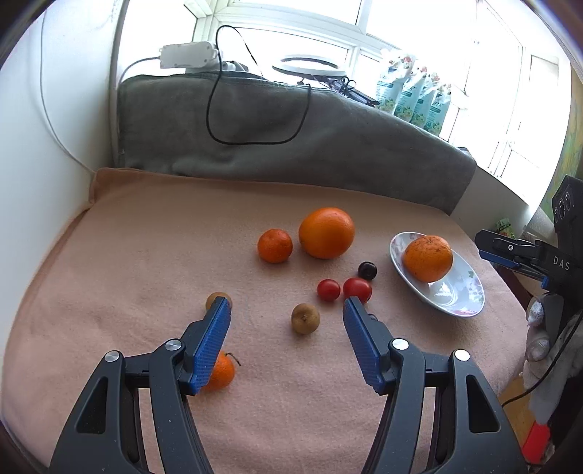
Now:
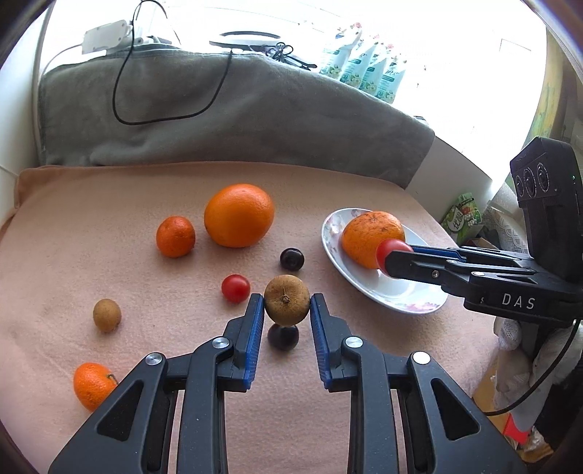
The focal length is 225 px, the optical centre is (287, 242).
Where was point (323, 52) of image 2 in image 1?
[378, 85]
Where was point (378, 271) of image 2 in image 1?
[430, 284]
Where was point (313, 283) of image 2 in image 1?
[382, 291]
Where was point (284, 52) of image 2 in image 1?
[349, 86]
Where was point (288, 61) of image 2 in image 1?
[353, 95]
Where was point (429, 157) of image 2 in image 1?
[471, 185]
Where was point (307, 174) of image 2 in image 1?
[370, 200]
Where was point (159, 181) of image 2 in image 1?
[245, 196]
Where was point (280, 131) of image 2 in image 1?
[350, 161]
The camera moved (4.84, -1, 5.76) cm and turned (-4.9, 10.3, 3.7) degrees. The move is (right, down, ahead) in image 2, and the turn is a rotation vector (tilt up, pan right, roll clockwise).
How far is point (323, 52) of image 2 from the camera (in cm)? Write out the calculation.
In image 1: (378, 85)
Lens distortion: too large to triangulate
Depth by eye ≈ 41.9 cm
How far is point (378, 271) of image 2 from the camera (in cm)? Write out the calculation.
In image 1: (430, 284)
Lens distortion: too large to triangulate
Depth by eye ≈ 25.4 cm
